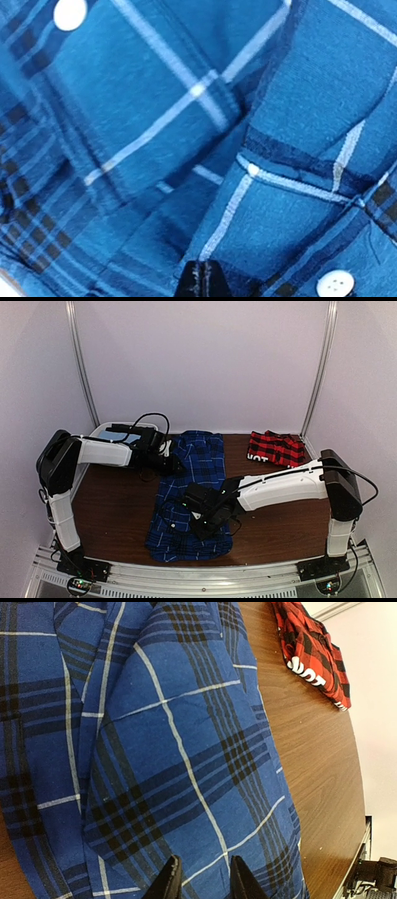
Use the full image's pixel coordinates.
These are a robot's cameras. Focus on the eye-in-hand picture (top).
- axial distance tip to the buttoned blue fabric at (x=202, y=69): 1.2 in
- horizontal and vertical end effector correction for the buttoned blue fabric at (x=202, y=69): Left 0.0 in; up 2.3 in
